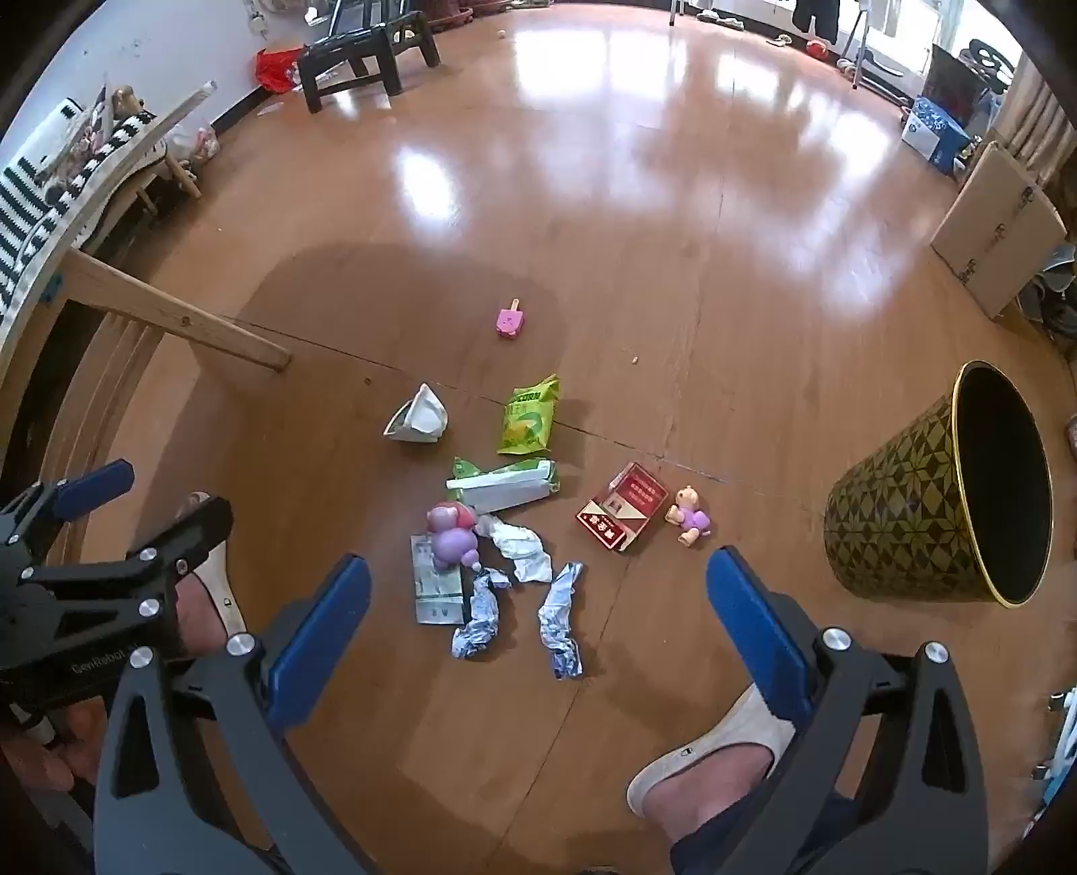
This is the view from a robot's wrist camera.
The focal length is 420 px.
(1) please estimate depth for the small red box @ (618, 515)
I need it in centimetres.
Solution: Its depth is about 44.6 cm.
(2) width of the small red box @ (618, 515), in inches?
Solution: 2.2 in wide.
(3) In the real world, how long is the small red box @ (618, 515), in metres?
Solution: Around 0.091 m long.
